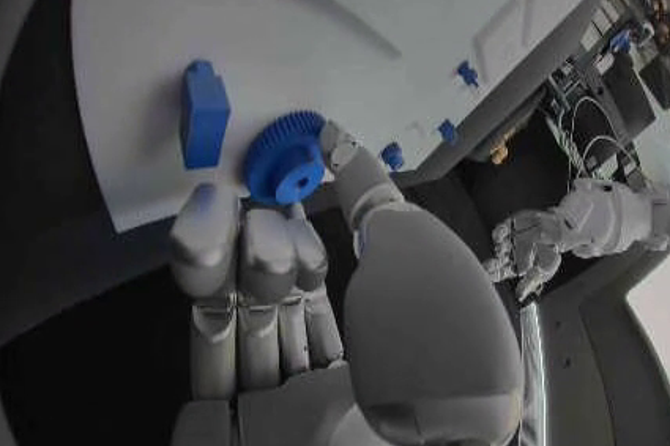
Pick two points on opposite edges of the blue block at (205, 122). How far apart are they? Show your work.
Physical size ≈ 3.2 cm
Edge pixels: (203, 170), (208, 61)
Apparent size = sqrt((208 - 203)^2 + (170 - 61)^2) = 109 px
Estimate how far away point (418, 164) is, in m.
0.344
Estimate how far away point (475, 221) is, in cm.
215.6
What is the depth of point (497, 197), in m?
2.156
